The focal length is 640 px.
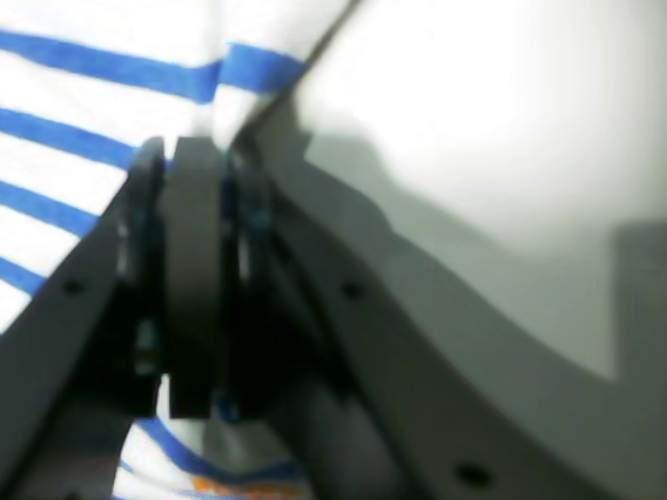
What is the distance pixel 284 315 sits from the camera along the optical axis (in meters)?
0.086

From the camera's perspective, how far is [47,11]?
0.418 ft

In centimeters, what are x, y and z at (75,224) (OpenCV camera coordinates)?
(-5.9, -0.6, 14.0)

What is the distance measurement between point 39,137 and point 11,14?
2.7cm

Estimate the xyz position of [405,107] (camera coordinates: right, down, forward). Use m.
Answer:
(0.011, -0.024, 0.112)

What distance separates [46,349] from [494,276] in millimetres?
75

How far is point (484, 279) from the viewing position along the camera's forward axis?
0.116 m

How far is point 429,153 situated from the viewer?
0.370 ft

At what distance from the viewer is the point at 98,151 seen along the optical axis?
0.133 meters

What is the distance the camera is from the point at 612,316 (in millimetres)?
112

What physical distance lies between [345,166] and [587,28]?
4.1 cm

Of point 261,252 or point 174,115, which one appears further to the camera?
point 174,115

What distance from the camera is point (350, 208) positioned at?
120 millimetres

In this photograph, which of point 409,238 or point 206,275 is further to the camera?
point 409,238

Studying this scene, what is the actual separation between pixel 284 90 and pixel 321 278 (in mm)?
43

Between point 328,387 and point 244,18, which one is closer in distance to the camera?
point 328,387

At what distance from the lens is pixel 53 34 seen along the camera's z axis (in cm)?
12.9

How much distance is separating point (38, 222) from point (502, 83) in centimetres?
10.5

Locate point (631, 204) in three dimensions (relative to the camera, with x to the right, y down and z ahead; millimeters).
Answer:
(43, -7, 106)

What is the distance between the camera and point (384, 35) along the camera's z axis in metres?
0.109

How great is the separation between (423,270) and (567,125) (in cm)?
3.3
